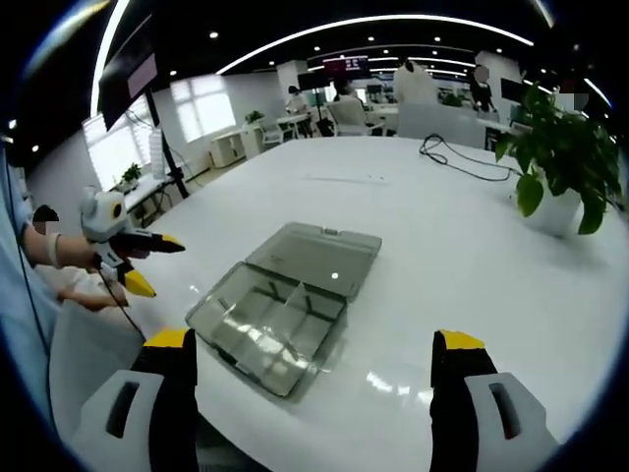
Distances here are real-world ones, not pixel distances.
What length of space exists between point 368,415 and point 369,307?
13.1cm

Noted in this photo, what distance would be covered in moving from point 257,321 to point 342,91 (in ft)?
7.371

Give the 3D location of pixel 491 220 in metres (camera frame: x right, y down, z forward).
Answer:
(0.362, -0.042, 0.311)

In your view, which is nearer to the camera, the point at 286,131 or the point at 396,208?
the point at 396,208

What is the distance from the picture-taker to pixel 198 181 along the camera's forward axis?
3.854 metres

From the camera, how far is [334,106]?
5.889 feet

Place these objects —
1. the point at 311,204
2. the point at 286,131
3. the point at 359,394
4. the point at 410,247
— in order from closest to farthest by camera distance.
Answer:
1. the point at 359,394
2. the point at 410,247
3. the point at 311,204
4. the point at 286,131

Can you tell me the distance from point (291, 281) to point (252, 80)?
6343 millimetres

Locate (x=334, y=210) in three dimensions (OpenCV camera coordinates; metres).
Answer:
(0.041, -0.063, 0.433)

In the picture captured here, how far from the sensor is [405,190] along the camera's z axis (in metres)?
0.456

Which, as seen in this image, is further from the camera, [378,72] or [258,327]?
[378,72]

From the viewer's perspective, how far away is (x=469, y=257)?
26.0 cm

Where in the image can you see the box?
(265, 324)

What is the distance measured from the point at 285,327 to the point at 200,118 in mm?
5313

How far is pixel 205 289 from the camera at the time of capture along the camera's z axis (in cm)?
31.1

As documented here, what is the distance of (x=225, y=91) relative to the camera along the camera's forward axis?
12.938 feet

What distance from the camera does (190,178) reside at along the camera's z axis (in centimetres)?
393.4

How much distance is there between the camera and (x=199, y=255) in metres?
0.395
